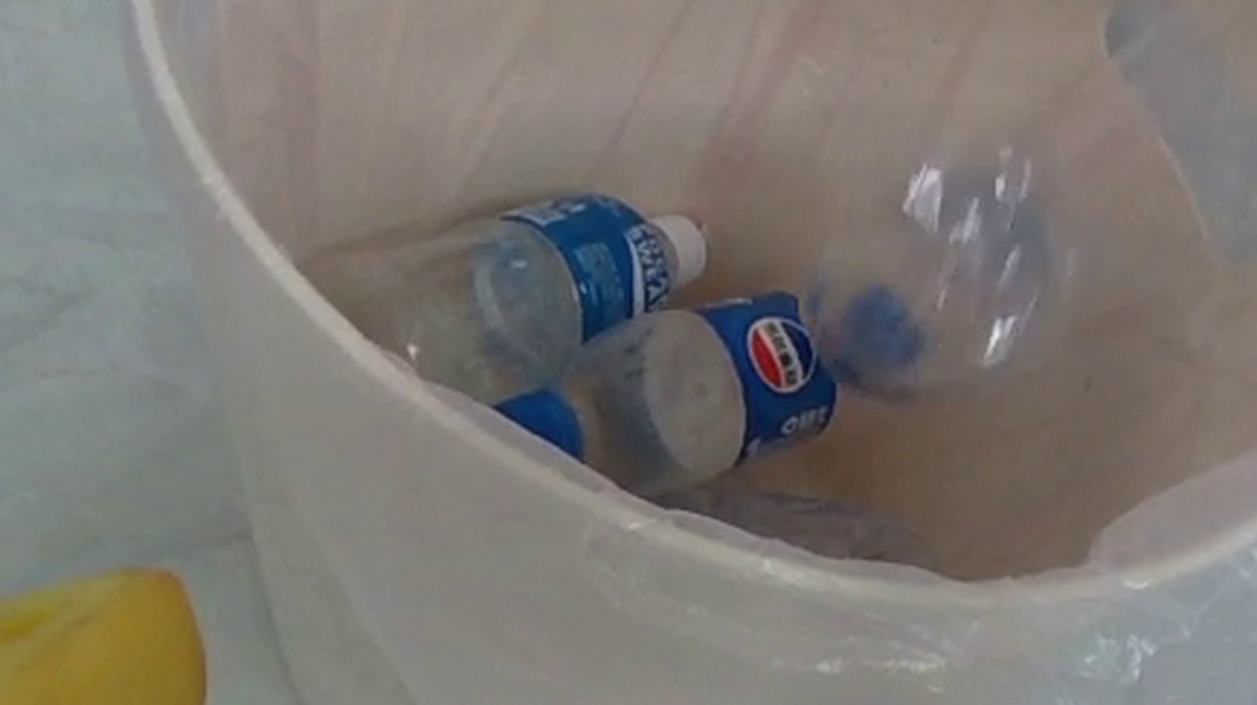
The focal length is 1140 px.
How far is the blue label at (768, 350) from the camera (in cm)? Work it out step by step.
Physical span ~ 4.9 cm
Endpoints: (754, 300), (794, 442)
Span in pixels = sqrt((794 - 754)**2 + (442 - 300)**2) = 148 px
Depth = focal length * physical span / span in pixels = 1140 * 4.9 / 148 = 37.7 cm
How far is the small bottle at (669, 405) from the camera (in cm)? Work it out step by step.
Physical span ~ 5.6 cm
Endpoints: (634, 319), (701, 480)
Span in pixels = sqrt((701 - 634)**2 + (480 - 319)**2) = 174 px
Depth = focal length * physical span / span in pixels = 1140 * 5.6 / 174 = 36.7 cm
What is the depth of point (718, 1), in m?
0.391
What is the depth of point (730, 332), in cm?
37.5
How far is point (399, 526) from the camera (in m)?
0.155
